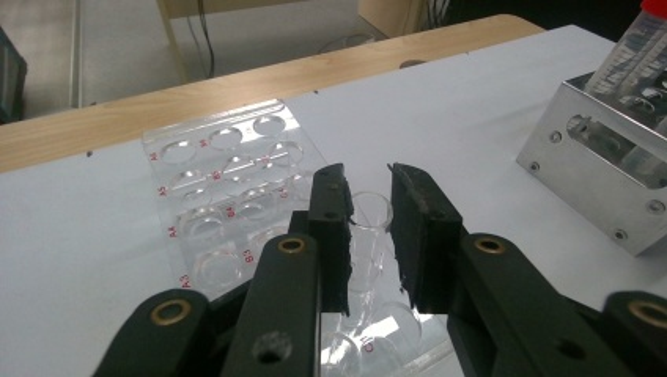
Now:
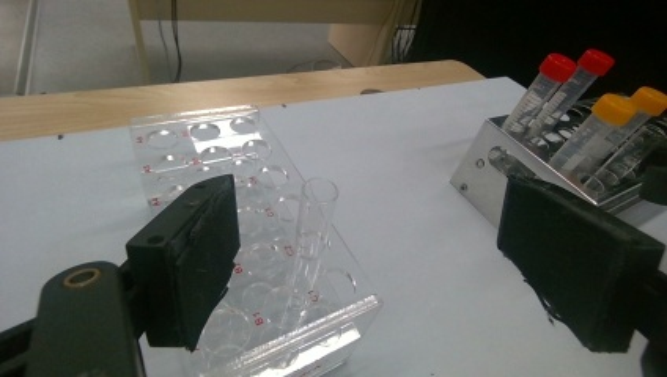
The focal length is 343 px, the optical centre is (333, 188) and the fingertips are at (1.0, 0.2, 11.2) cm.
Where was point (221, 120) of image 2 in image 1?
[243, 121]
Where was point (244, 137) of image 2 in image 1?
[270, 139]
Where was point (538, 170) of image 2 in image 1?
[640, 139]
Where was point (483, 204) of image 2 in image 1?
[562, 186]
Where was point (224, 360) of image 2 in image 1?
out of view
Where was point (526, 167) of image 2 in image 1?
[619, 135]
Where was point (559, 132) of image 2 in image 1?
[662, 85]
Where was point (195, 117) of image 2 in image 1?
[215, 121]
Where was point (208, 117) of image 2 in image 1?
[228, 119]
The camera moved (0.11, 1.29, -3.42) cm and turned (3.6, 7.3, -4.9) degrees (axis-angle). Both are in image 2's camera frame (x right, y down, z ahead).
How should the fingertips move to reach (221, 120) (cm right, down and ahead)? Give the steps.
In image 1: (243, 121)
Lens distortion: small
Without the rotation = (243, 121) rotated by (-3.6, -7.3, 4.9) degrees = (201, 131)
Parallax in x = 201 - 221 = -20 px
Pixels from centre = 201 - 333 = -132 px
Depth = (focal length · move right - pixels from centre · move ahead) / parallax = (343 · 0.11 - (-132) · (-3.42)) / (-20) = (37.73 - 451.44) / (-20) = -413.71 / (-20) = 20.7 cm
Right of the camera = (x - centre x) · depth / focal length = (221 - 333) · 20.7 / 343 = -6.8 cm
Down from the camera = (y - centre y) · depth / focal length = (120 - 188) · 20.7 / 343 = -4.1 cm
From the fingertips = (right, down, depth) - fingertips = (-6.8, -4.1, 20.7) - (1.0, 0.2, 11.2) = (-7.8, -4.3, 9.5) cm
Between the fingers? no
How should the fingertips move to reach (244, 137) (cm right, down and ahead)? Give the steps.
In image 1: (270, 139)
Lens distortion: small
Without the rotation = (270, 139) rotated by (-3.6, -7.3, 4.9) degrees = (228, 152)
Parallax in x = 228 - 244 = -16 px
Pixels from centre = 228 - 333 = -105 px
Depth = (focal length · move right - pixels from centre · move ahead) / parallax = (343 · 0.11 - (-105) · (-3.42)) / (-16) = (37.73 - 359.1) / (-16) = -321.37 / (-16) = 20.1 cm
Right of the camera = (x - centre x) · depth / focal length = (244 - 333) · 20.1 / 343 = -5.2 cm
Down from the camera = (y - centre y) · depth / focal length = (137 - 188) · 20.1 / 343 = -3.0 cm
From the fingertips = (right, down, depth) - fingertips = (-5.2, -3.0, 20.1) - (1.0, 0.2, 11.2) = (-6.2, -3.2, 8.9) cm
Between the fingers? no
